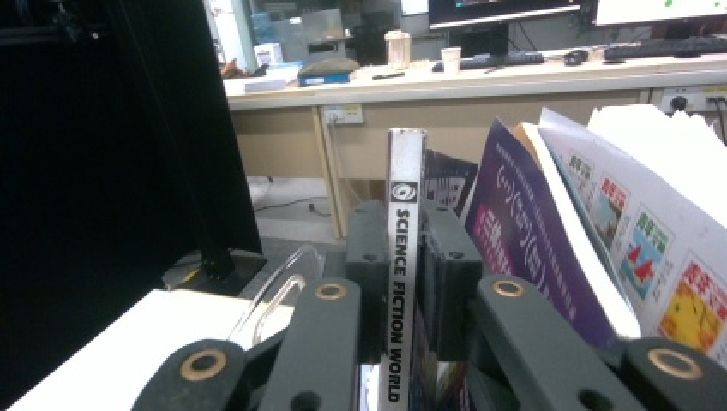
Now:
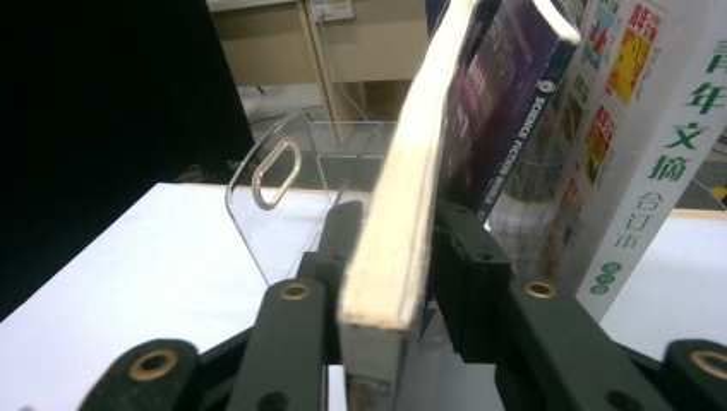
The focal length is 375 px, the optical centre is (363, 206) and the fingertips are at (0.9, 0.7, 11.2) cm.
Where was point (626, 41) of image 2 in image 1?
[682, 294]
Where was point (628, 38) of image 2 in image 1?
[684, 292]
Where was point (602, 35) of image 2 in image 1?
[646, 265]
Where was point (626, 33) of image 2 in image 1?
[681, 284]
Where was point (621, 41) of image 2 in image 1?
[675, 289]
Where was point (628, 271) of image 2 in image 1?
out of view
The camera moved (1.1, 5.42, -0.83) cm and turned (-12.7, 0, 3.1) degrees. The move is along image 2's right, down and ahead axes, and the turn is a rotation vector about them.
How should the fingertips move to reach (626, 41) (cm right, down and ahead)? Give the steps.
In image 1: (682, 294)
Lens distortion: small
Corrected for the turn = (682, 294) rotated by (12.7, 0, -3.1) degrees = (677, 193)
Parallax in y = 193 - 41 = 152 px
Pixels from centre = 193 - 206 = -13 px
Depth = (focal length * move down - pixels from centre * move ahead) / parallax = (375 * 5.42 - (-13) * (-0.83)) / 152 = (2032.5 - 10.79) / 152 = 2021.71 / 152 = 13.3 cm
Right of the camera ~ 9.5 cm
Down from the camera ~ -5.9 cm
From the fingertips = (right, down, depth) - fingertips = (9.5, -5.9, 13.3) - (0.9, 0.7, 11.2) = (8.6, -6.6, 2.1) cm
Would closing now pinch that exact spot? no
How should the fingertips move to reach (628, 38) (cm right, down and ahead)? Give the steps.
In image 1: (684, 292)
Lens distortion: small
Corrected for the turn = (684, 292) rotated by (12.7, 0, -3.1) degrees = (679, 190)
Parallax in y = 190 - 38 = 152 px
Pixels from centre = 190 - 206 = -16 px
Depth = (focal length * move down - pixels from centre * move ahead) / parallax = (375 * 5.42 - (-16) * (-0.83)) / 152 = (2032.5 - 13.28) / 152 = 2019.22 / 152 = 13.3 cm
Right of the camera = (x - centre x) * depth / focal length = (628 - 363) * 13.3 / 375 = 9.4 cm
Down from the camera = (y - centre y) * depth / focal length = (38 - 206) * 13.3 / 375 = -6.0 cm
From the fingertips = (right, down, depth) - fingertips = (9.4, -6.0, 13.3) - (0.9, 0.7, 11.2) = (8.5, -6.7, 2.1) cm
Would closing now pinch that exact spot? no
